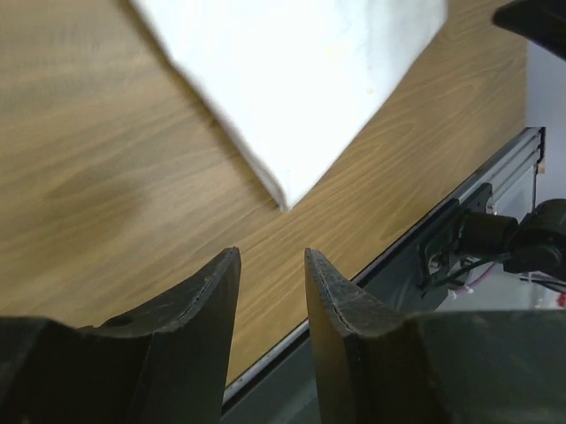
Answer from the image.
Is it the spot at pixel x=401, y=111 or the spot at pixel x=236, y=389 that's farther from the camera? spot at pixel x=401, y=111
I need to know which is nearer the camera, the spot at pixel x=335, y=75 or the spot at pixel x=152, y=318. spot at pixel x=152, y=318
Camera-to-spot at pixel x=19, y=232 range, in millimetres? 165
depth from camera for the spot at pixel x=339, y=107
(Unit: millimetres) 270
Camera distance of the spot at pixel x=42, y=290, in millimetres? 174
